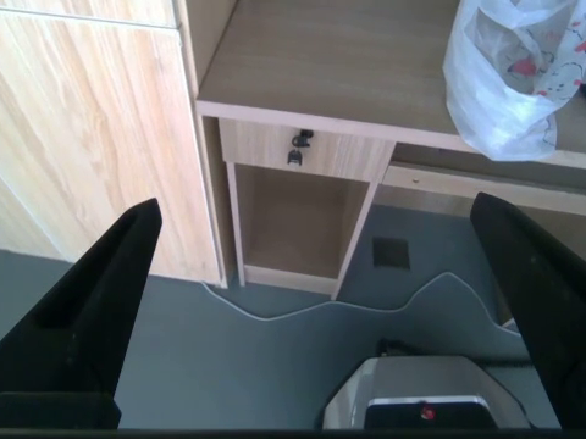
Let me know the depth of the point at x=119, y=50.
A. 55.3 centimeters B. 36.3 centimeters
A.

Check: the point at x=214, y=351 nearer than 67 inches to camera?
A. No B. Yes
B.

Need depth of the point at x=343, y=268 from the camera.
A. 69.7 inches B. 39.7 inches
B.

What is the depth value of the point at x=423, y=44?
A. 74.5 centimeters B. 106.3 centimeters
A.

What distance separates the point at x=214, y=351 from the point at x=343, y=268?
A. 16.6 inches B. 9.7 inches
A.

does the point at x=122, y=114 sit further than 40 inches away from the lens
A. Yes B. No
B.

